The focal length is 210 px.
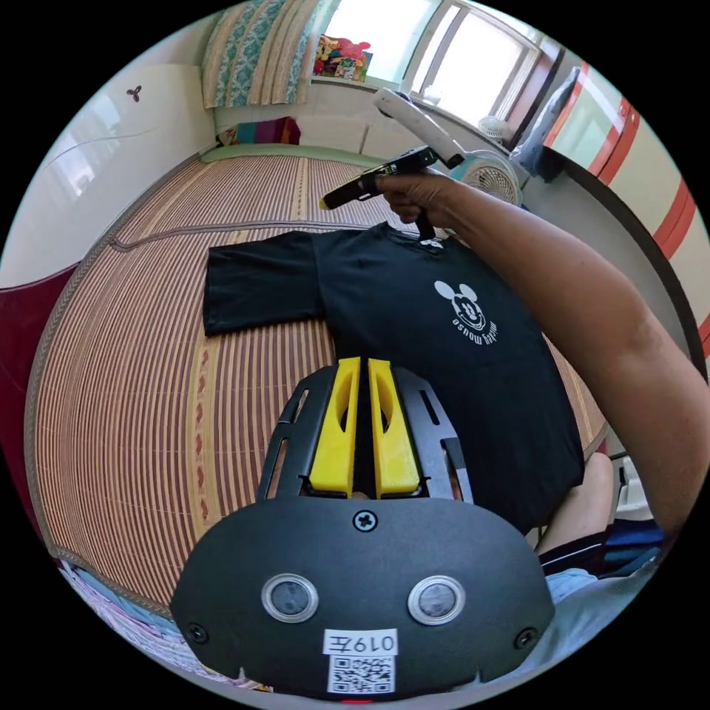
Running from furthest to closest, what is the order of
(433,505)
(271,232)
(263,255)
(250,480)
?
(271,232)
(263,255)
(250,480)
(433,505)

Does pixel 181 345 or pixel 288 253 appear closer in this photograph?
pixel 181 345

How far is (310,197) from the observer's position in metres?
0.59

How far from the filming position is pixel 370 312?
39.1 cm

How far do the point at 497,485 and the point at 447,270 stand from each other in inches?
21.46

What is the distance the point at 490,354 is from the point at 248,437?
512mm

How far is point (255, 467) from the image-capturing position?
0.24m

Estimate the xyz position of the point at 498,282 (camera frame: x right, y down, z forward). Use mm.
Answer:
(485, -276, 601)

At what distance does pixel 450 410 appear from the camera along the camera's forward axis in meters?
0.34

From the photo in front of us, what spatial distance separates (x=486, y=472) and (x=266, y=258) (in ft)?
2.04

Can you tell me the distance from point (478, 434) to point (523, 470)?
7.14 inches

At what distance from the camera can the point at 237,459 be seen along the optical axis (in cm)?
23.9

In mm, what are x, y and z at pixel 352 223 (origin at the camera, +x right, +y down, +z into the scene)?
(-19, -415, 551)

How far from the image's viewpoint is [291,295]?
374 millimetres

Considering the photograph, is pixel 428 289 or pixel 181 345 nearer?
pixel 181 345

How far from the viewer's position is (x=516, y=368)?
0.45 meters

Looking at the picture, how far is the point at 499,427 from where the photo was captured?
1.180 ft

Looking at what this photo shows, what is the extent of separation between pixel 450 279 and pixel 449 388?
324 mm

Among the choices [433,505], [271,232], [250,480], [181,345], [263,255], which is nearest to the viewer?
[433,505]

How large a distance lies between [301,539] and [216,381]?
314 mm

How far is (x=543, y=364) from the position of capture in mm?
493

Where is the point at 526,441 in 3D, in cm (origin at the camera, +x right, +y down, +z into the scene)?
(38.8, 18.6, 36.8)
